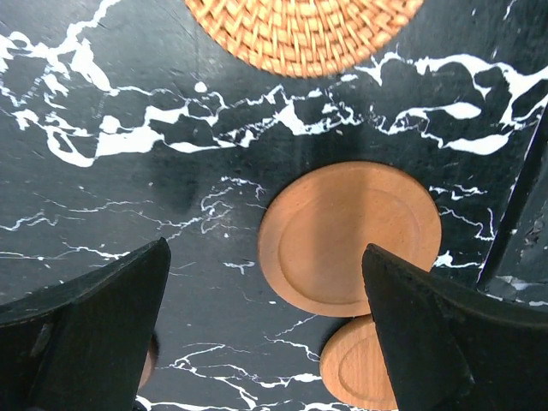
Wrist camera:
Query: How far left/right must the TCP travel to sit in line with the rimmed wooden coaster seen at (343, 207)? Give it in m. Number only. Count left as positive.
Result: -0.037
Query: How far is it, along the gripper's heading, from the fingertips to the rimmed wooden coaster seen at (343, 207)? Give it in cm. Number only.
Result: 2.0
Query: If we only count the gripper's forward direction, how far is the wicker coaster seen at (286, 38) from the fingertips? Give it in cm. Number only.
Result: 4.8
